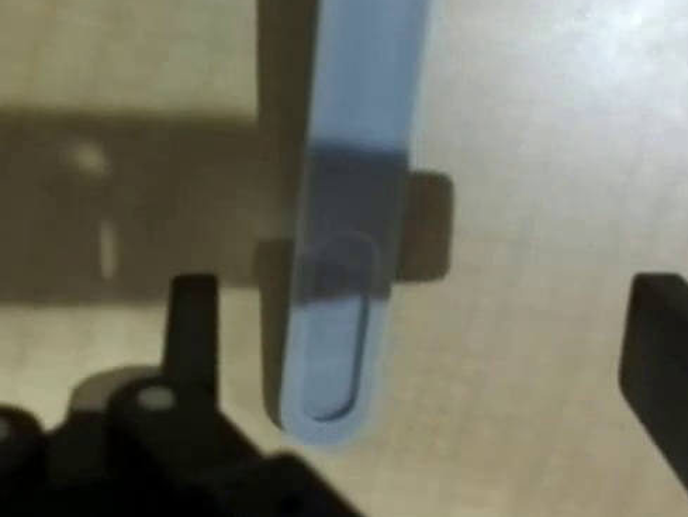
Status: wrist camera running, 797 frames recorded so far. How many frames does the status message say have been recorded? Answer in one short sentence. The status message says 797 frames have been recorded.
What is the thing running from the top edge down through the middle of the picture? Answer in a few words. a long blue handle with a rounded end
closer to camera: pixel (189, 371) or the spot near (376, 27)? pixel (189, 371)
From this vantage point, how far off is pixel (643, 506)? approximately 236 millimetres
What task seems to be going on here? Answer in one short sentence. The gripper seems to be lining up to grasp a long blue object.
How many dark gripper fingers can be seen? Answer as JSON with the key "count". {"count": 2}
what is distance of pixel (621, 159) to the camera approximately 205 millimetres
farther from camera: pixel (524, 450) or pixel (189, 243)? pixel (524, 450)
